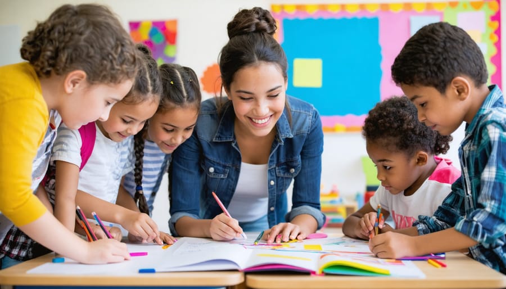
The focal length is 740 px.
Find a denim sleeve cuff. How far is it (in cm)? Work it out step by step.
Pixel: (307, 212)
Edges: (288, 212), (325, 217)
Size in pixels = sqrt((325 - 288)^2 + (217 - 212)^2) = 37 px
Actual size: about 9.7 cm
Depth = focal length * actual size / size in pixels = 740 * 9.7 / 37 = 194.0 cm
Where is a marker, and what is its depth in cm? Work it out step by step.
Pixel: (225, 211)
Edges: (212, 192), (246, 238)
Size in pixels = sqrt((246 - 212)^2 + (238 - 192)^2) = 57 px
Actual size: about 13.4 cm
Depth = focal length * actual size / size in pixels = 740 * 13.4 / 57 = 174.0 cm
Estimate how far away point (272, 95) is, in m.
1.824
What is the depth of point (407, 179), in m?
1.881
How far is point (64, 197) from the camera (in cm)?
162.8
